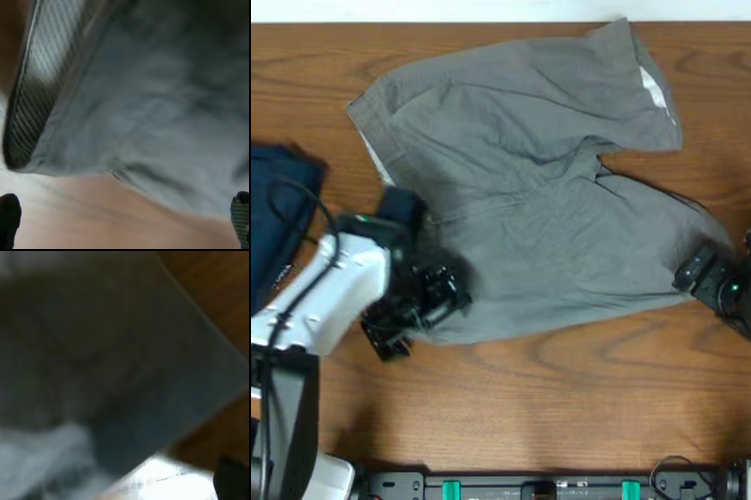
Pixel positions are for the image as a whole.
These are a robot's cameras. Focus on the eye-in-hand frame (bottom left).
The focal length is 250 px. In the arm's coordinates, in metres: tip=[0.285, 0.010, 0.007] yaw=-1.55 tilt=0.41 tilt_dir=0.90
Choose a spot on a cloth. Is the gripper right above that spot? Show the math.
Cloth: pixel (27, 365)
Going straight down, the gripper lands at: (107, 453)
Gap right in the picture ≈ -0.041 m
Gap up in the picture ≈ 0.040 m
Picture right, in the arm's axes = (cos(yaw), sin(yaw)) = (cos(-1.55), sin(-1.55)) = (0.021, -1.000)
Picture up, in the arm's axes = (-sin(yaw), cos(yaw)) = (1.000, 0.021)
Move = gap right * picture right + gap up * picture up = -0.041 * (0.021, -1.000) + 0.040 * (1.000, 0.021) = (0.039, 0.042) m
New position = tip + move = (0.285, 0.010) + (0.039, 0.042) = (0.324, 0.052) m
Length of the move = sqrt(0.039^2 + 0.042^2) = 0.057 m
Lined up (within 0.02 m)? 0.057 >= 0.02, so no
